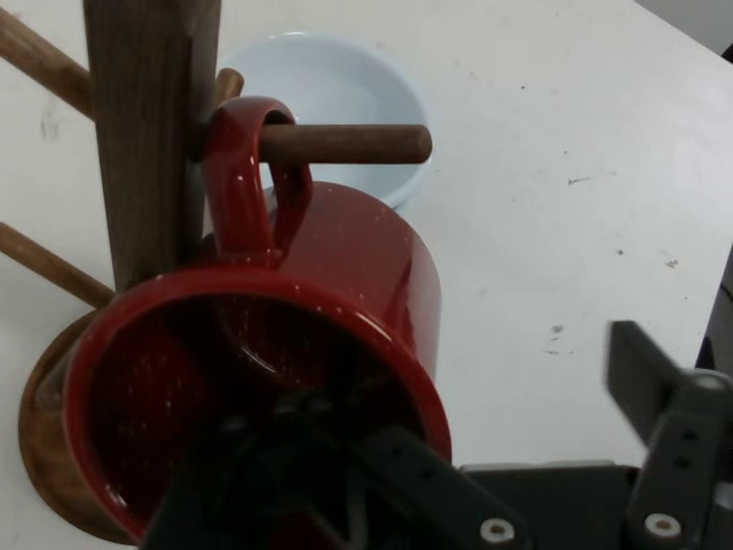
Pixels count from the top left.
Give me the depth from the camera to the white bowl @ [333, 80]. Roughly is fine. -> 45 centimetres
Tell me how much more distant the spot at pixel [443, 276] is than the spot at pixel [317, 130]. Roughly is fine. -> 32 centimetres
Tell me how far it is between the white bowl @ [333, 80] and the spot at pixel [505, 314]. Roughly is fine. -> 20 centimetres
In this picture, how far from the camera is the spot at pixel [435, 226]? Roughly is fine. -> 51 centimetres
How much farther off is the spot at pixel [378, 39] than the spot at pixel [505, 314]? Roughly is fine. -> 9 centimetres
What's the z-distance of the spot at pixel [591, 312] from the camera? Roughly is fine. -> 52 centimetres
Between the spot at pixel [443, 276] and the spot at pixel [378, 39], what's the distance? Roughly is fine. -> 22 centimetres
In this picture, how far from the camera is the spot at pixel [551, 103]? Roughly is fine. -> 61 centimetres
